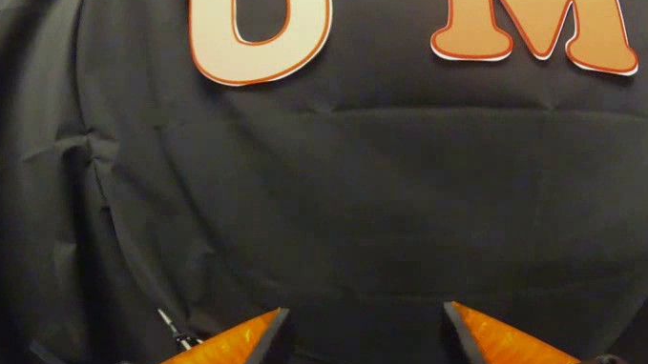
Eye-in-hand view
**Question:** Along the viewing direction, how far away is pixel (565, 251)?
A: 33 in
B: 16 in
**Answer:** B

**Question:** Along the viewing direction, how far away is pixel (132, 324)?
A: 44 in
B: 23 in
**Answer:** B

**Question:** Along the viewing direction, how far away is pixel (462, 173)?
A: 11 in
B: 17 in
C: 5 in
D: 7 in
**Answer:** B

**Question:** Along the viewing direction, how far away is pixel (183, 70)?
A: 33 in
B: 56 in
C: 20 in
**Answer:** C

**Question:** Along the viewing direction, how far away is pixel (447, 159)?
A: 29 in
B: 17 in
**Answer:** B

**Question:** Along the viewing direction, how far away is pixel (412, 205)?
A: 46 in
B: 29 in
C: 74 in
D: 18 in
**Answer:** D

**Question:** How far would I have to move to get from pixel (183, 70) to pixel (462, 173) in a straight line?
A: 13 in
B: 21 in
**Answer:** B

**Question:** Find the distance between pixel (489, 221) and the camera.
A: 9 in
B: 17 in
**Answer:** B

